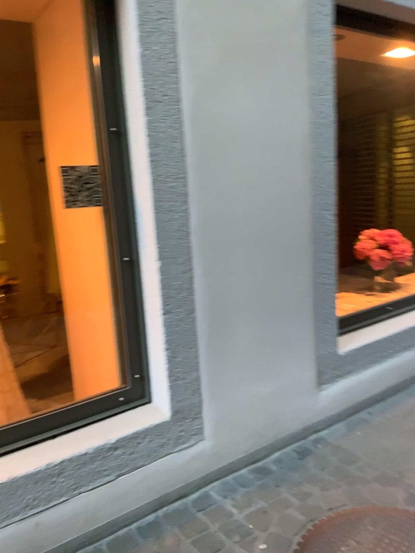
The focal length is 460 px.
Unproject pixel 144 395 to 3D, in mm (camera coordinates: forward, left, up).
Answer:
(1855, 248, -502)

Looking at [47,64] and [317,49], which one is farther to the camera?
[47,64]

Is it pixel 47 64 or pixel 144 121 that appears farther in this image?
pixel 47 64

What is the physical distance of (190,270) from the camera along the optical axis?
1.75 meters

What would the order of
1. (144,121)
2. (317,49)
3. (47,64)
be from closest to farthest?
(144,121), (317,49), (47,64)

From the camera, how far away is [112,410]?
1.79 m

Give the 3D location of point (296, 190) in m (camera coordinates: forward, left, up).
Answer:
(2.03, -0.39, 0.35)

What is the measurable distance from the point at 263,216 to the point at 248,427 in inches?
36.2

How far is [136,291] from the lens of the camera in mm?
1788

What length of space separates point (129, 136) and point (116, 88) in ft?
0.61

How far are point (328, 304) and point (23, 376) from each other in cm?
221

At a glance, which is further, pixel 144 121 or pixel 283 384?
pixel 283 384

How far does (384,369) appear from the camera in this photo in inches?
100

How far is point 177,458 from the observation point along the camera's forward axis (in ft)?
5.95

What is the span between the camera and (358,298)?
2.88 meters

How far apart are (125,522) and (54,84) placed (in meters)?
3.99

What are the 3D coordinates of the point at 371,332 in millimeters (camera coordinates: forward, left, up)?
(2592, -927, -350)

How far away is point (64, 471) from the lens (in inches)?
61.4

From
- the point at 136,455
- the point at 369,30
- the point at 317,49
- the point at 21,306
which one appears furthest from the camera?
the point at 21,306

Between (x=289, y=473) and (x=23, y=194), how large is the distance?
369 centimetres

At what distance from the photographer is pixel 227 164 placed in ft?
5.91

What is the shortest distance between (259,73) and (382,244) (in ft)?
6.45

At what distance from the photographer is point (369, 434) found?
7.35 feet
